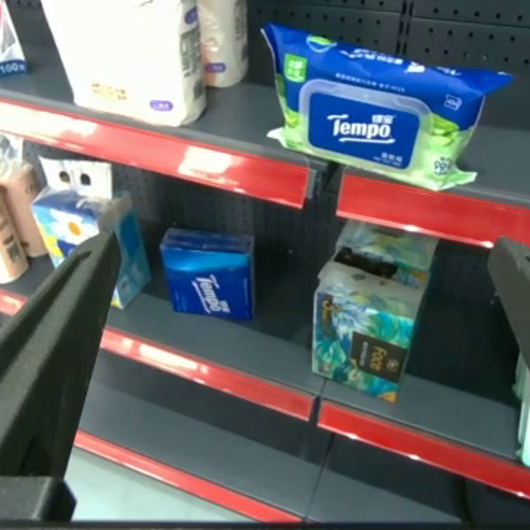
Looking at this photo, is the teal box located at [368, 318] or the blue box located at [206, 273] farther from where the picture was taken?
the blue box
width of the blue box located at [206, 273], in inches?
roughly 6.1 inches
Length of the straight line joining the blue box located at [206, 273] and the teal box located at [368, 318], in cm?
roughly 29.9 centimetres
